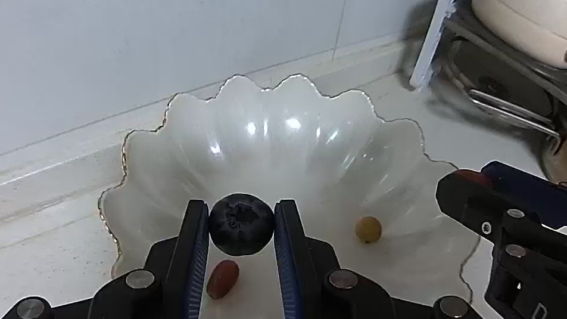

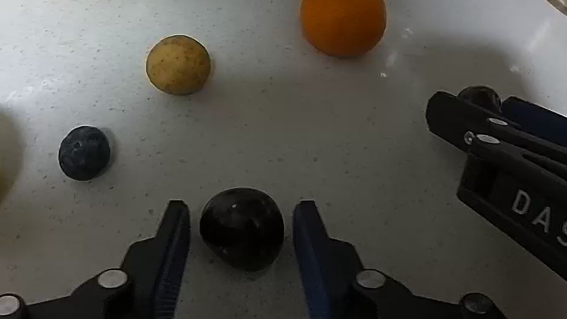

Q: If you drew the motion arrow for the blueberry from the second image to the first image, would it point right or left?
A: right
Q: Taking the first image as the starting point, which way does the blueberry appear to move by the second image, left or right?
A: left
